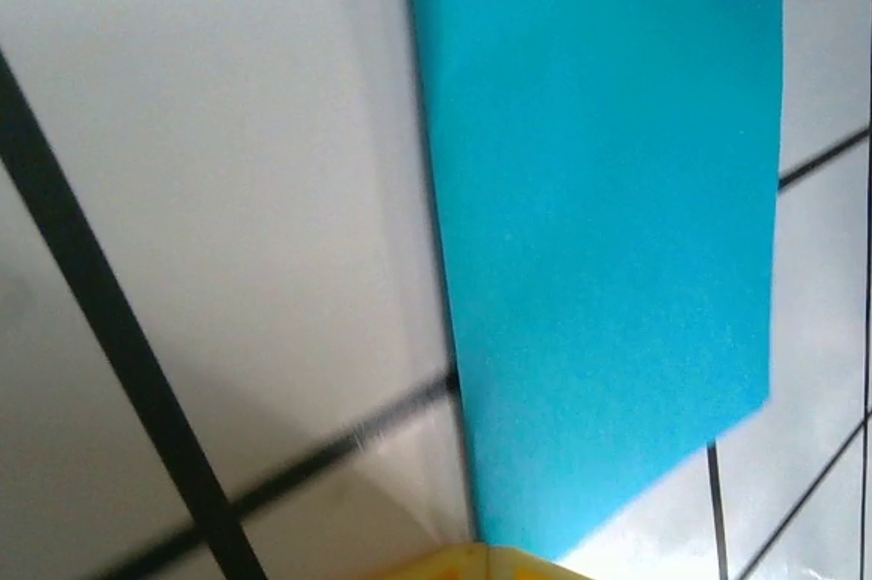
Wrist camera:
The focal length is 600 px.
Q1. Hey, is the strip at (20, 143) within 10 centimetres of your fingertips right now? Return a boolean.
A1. True

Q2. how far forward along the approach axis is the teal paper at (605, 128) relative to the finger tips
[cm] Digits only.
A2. 4

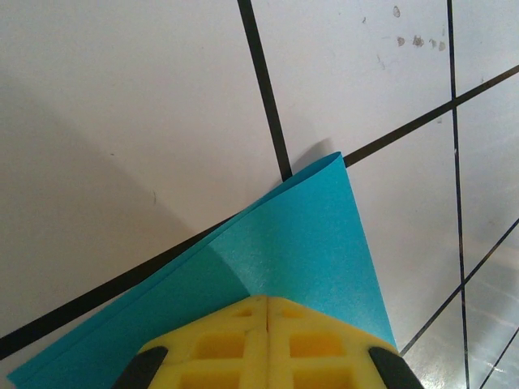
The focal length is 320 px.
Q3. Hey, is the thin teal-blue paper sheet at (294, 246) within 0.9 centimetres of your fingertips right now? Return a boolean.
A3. False

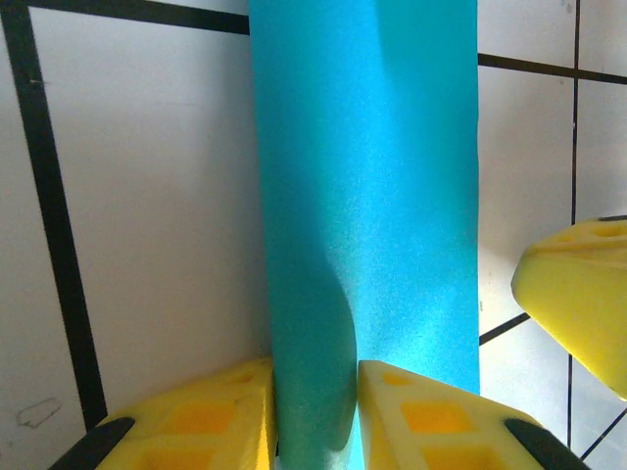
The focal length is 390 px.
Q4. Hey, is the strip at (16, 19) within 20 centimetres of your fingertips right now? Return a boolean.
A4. True

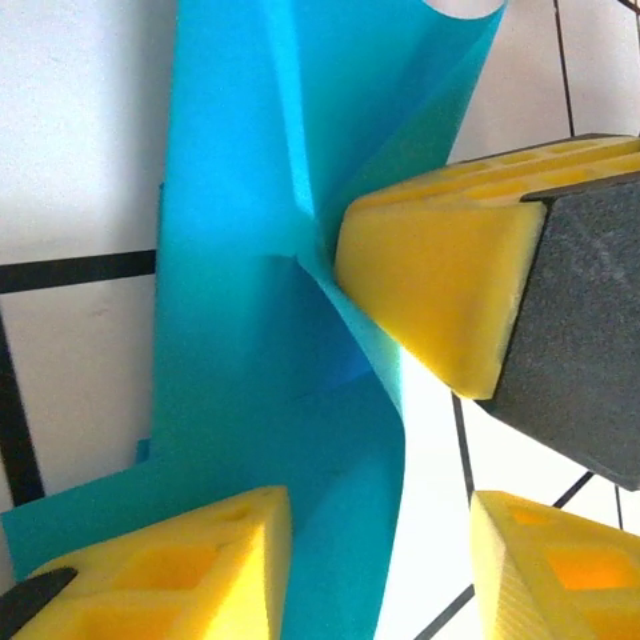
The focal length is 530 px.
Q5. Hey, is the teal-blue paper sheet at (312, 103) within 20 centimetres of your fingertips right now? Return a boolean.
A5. True

